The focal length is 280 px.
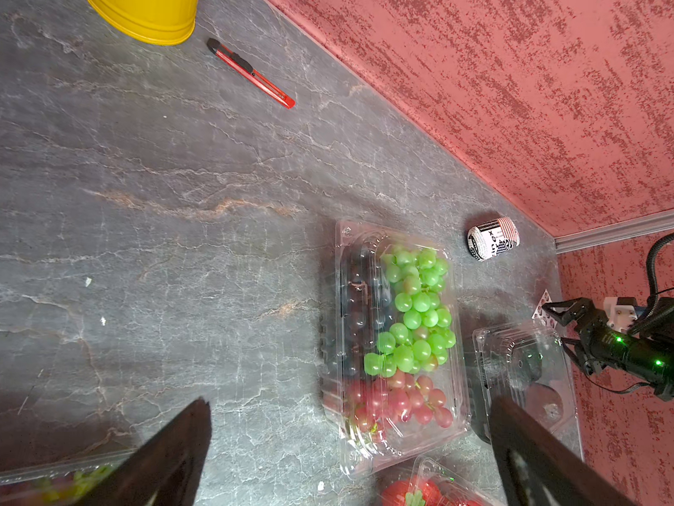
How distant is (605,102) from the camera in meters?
0.422

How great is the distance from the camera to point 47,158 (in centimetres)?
22.1

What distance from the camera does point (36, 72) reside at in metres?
0.228

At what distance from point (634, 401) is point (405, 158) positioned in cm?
73.2

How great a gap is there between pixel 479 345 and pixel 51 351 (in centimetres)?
41.6

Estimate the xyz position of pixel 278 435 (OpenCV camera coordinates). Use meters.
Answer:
(-0.053, 0.157, 0.266)

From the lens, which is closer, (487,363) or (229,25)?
(229,25)

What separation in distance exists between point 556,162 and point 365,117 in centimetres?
41.7

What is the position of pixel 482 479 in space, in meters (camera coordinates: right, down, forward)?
(0.211, 0.305, 0.400)

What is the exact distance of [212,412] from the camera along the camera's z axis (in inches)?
9.52

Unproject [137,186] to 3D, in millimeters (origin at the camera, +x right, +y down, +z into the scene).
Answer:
(-168, -53, 249)

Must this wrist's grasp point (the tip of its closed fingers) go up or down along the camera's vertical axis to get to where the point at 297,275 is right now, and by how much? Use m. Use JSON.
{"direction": "up", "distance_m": 0.027}

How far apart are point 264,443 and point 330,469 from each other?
78 mm

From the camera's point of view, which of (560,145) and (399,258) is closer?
(399,258)

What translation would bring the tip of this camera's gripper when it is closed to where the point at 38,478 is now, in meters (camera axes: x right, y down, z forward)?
(-0.147, 0.052, 0.048)

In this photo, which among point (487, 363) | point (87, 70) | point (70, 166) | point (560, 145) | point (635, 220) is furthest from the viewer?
point (635, 220)

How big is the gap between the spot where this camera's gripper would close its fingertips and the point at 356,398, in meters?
0.170

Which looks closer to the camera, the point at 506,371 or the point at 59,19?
the point at 59,19

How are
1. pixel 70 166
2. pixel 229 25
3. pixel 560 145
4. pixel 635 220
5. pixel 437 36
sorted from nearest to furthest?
pixel 70 166 → pixel 229 25 → pixel 437 36 → pixel 560 145 → pixel 635 220

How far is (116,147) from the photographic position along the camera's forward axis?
24.6 centimetres

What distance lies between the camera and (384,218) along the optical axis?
0.407 meters

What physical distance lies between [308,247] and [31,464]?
24.5 cm

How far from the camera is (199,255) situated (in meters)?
0.263

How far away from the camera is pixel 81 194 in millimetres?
227

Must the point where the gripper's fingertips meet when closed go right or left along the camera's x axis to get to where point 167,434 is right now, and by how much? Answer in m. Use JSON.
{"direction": "left", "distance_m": 0.051}

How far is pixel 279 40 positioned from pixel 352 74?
0.116 metres

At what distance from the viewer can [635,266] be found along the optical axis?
2.182ft
